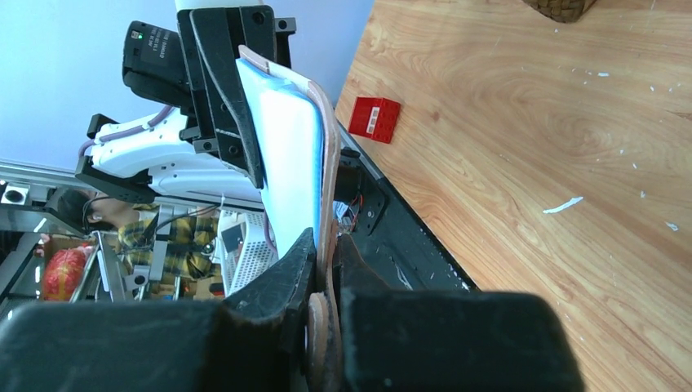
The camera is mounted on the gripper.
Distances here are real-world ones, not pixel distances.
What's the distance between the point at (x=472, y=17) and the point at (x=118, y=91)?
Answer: 65.3 cm.
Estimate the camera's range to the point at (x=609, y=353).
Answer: 23.7 cm.
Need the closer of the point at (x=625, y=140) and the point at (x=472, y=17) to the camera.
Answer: The point at (x=625, y=140).
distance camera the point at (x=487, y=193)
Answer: 35.4 cm.
